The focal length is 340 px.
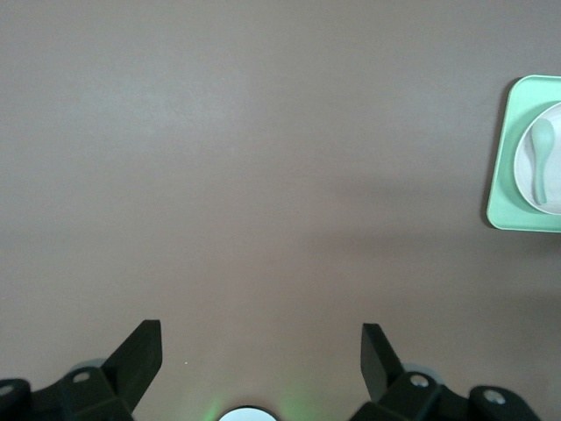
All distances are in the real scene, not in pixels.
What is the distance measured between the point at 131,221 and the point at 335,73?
0.442m

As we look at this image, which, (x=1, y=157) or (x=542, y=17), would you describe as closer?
(x=542, y=17)

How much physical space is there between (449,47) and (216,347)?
2.247ft

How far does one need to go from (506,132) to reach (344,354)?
19.89 inches

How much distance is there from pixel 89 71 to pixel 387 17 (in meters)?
0.500

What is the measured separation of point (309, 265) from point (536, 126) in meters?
0.461

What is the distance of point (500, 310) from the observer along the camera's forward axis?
65.6cm

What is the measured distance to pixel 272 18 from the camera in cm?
54.8

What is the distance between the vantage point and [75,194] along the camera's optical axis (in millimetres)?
604

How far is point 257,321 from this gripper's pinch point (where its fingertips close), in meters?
0.515

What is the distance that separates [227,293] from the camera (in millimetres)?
644

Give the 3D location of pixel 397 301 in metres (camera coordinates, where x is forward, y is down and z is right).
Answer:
(0.650, 0.167, 0.219)

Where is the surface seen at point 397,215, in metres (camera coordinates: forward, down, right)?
(0.617, 0.002, 0.208)

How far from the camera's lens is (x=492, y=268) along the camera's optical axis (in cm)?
63.9

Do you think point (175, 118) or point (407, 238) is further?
point (407, 238)

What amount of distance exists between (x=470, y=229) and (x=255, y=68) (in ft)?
1.572

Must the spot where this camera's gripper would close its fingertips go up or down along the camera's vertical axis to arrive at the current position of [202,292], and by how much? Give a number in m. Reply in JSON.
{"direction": "down", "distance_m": 0.086}

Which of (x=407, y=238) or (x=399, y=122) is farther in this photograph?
(x=407, y=238)

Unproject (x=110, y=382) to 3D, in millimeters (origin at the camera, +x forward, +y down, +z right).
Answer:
(111, 55, -57)

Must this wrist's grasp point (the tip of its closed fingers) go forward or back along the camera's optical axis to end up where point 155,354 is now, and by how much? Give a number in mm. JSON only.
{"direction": "back", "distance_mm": 20}

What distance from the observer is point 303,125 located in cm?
58.3

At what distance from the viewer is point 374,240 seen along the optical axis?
2.053 feet

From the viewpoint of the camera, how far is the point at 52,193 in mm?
603

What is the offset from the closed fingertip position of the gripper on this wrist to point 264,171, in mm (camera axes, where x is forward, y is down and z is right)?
(434, -137, -23)

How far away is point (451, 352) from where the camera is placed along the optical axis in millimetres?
673
